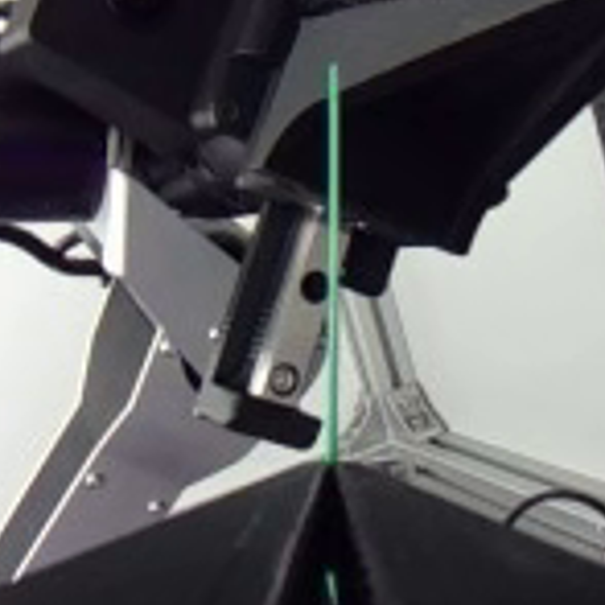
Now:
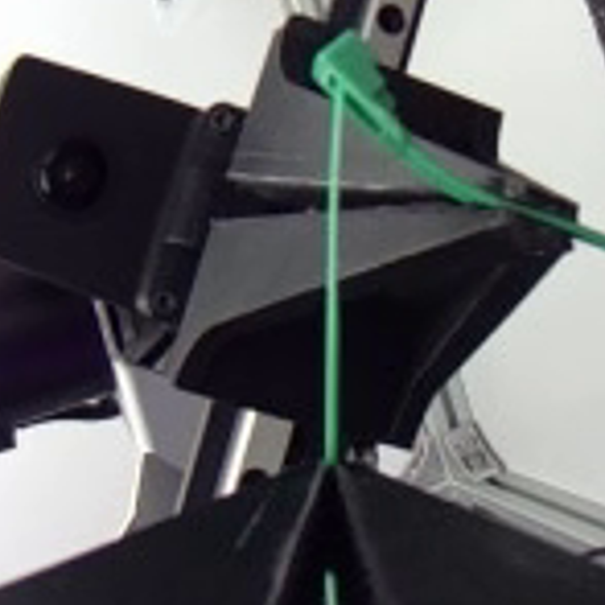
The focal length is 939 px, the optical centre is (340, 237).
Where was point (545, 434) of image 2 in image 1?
[488, 395]
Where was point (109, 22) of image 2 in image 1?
out of view
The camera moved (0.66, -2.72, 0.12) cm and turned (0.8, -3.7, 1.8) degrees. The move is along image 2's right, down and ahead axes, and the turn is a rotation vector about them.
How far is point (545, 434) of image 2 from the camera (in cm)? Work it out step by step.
Same point in image 1: (488, 395)
Lens distortion: too large to triangulate
Depth ≈ 69.0 cm
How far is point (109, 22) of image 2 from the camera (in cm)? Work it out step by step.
Same point in image 1: out of view, so can't triangulate
Depth ≈ 76.9 cm
